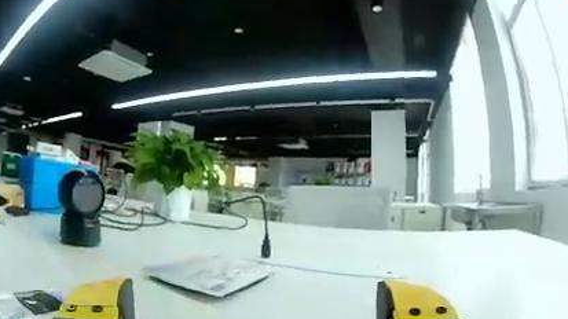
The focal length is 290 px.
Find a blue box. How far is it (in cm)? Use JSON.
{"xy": [40, 173], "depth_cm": 60.5}
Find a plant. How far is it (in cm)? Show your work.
Location: (172, 160)
Edge pixels: (173, 131), (175, 189)
Apparent span = sqrt((175 - 173)^2 + (189 - 131)^2) = 58 px
Real span: about 19.5 cm
Depth = focal length * real span / apparent span = 290 * 19.5 / 58 = 97.5 cm
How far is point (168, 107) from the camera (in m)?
5.280
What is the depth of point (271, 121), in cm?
547.3
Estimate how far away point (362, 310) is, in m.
0.280
